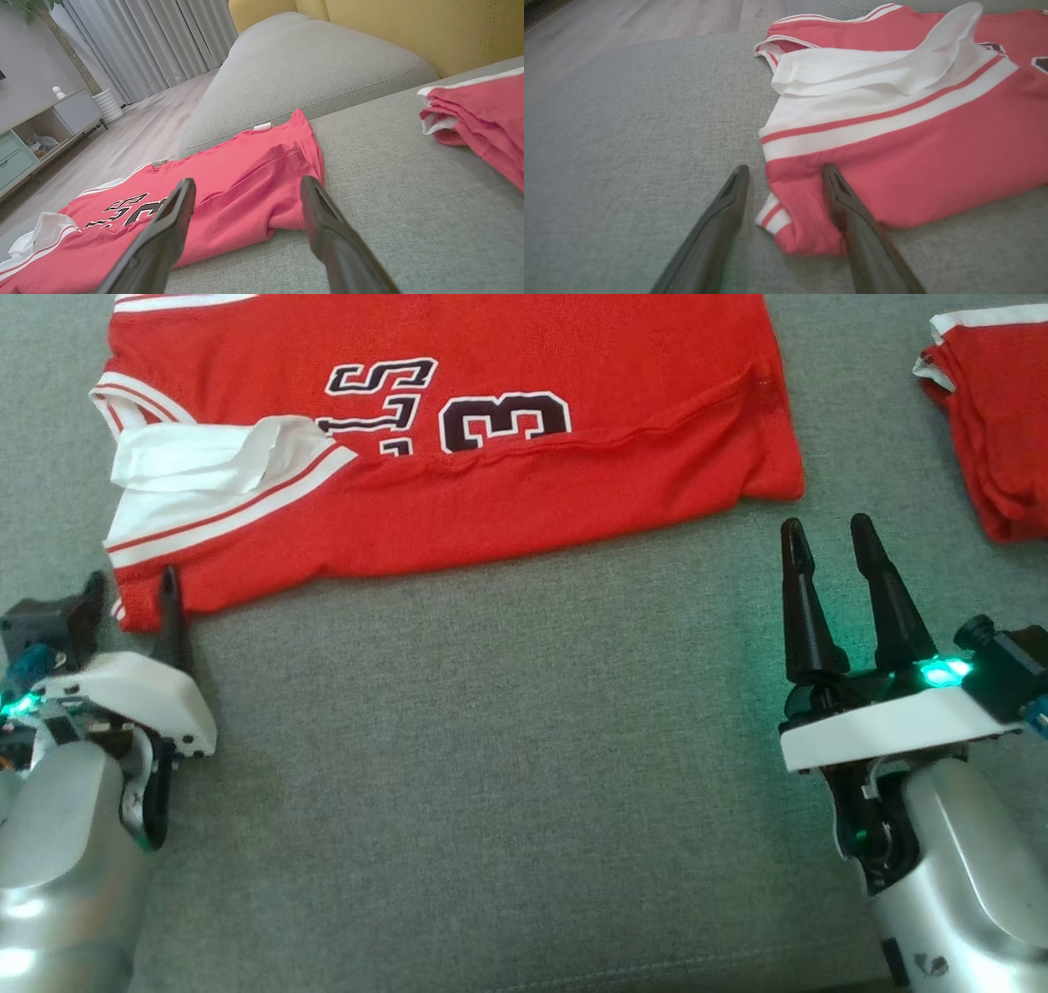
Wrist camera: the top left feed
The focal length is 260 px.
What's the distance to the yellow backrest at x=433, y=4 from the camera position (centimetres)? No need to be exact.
Around 49 centimetres.

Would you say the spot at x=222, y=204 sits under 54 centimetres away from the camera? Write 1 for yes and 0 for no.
1

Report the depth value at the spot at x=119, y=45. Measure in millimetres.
Around 3425 millimetres.

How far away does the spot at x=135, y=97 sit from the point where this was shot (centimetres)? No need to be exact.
Around 375 centimetres.

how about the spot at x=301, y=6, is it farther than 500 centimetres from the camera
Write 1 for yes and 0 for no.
0

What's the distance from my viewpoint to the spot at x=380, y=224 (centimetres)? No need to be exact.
Around 16 centimetres.

